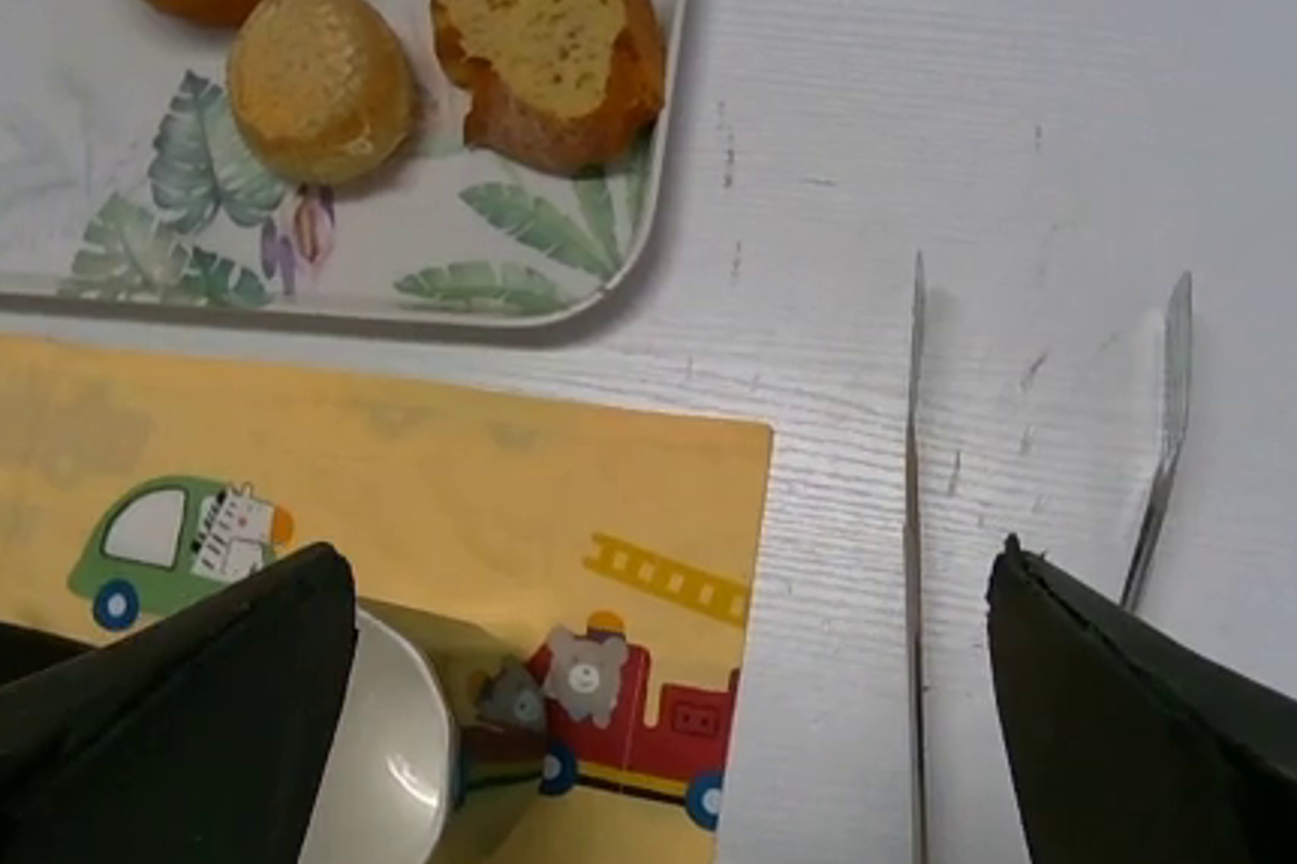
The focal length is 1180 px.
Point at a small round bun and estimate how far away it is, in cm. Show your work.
Pixel: (314, 67)
Edge pixels: (227, 87), (410, 87)
Size in the image = 410 − 227 = 183 px
Real size ≈ 6.1 cm
Depth = focal length × real size / size in the image = 1180 × 6.1 / 183 = 39.3 cm
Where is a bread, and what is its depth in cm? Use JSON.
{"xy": [543, 4], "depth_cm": 40.0}
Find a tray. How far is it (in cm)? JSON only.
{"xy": [28, 139], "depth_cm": 45.6}
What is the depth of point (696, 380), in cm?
40.1
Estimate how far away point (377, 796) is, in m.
0.281
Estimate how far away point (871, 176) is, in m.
0.405
